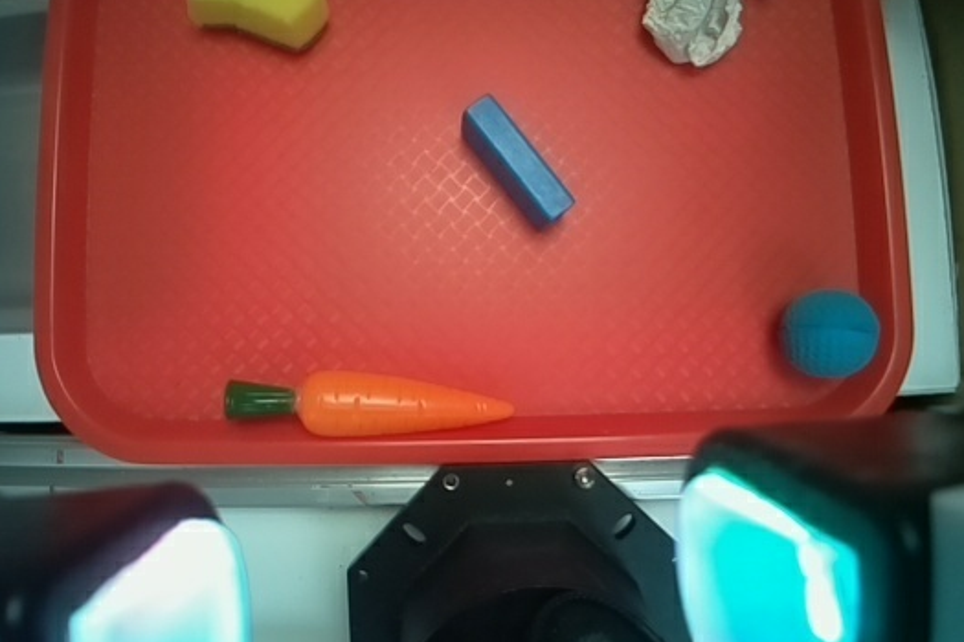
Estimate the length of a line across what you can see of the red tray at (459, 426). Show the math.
Actual size ≈ 42.1 cm
Edge pixels: (43, 160), (896, 160)
Apparent size = 896 − 43 = 853 px
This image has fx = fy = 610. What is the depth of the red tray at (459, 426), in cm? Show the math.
Depth = focal length × actual size / apparent size = 610 × 42.1 / 853 = 30.1 cm
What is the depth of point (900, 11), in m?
0.315
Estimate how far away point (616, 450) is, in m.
0.276
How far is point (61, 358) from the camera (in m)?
0.280
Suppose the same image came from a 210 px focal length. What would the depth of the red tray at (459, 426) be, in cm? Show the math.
Depth = focal length × actual size / apparent size = 210 × 42.1 / 853 = 10.4 cm
